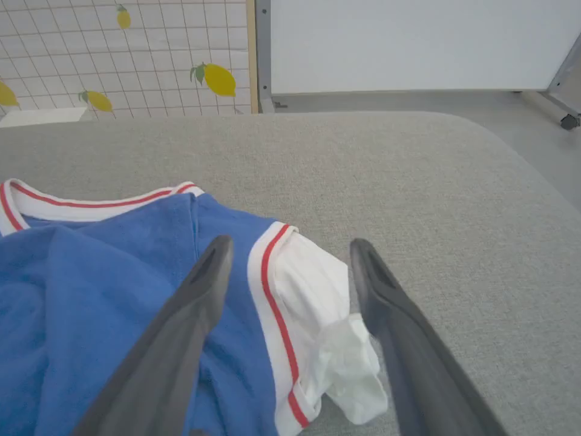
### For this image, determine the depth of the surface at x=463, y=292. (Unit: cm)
21.4

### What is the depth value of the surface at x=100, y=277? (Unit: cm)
16.9

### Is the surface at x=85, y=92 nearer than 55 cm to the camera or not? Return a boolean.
false

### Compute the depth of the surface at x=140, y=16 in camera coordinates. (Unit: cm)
60.4

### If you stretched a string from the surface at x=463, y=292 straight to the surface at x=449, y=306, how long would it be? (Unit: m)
0.017

